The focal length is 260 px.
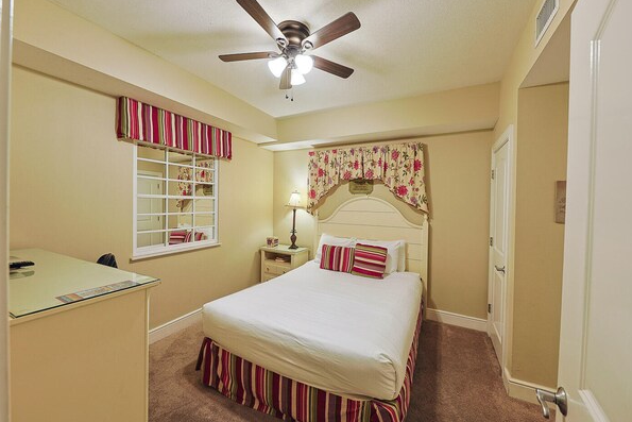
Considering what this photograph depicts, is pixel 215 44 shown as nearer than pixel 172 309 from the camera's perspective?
Yes

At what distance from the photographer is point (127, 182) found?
2337 mm

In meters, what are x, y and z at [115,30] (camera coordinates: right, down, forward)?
(-1.45, -1.30, 1.83)

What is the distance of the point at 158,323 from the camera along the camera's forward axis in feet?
8.49

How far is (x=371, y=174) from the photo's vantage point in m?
3.35

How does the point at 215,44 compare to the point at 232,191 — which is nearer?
the point at 215,44

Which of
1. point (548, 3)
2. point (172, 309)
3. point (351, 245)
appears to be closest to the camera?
point (548, 3)

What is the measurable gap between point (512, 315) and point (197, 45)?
3139 millimetres

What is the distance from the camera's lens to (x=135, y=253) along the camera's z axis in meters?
2.41

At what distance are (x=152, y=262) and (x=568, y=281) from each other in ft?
9.68

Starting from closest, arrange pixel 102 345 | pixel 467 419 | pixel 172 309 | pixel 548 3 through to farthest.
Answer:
1. pixel 102 345
2. pixel 548 3
3. pixel 467 419
4. pixel 172 309

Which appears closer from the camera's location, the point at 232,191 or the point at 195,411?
the point at 195,411

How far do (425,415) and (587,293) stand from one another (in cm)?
159

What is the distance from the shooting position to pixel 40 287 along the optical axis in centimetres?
105

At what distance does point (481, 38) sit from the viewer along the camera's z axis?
72.8 inches

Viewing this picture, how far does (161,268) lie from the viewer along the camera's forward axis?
2.62 metres

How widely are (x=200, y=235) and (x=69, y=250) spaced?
4.16 feet

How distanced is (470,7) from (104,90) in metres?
2.77

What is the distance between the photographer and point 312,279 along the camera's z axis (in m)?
2.68

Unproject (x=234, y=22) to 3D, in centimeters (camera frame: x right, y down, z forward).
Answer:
(-55, -127, 172)

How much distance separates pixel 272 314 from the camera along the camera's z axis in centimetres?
183

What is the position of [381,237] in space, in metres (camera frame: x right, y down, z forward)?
(0.85, 0.34, 3.33)

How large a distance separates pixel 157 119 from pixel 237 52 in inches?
41.8
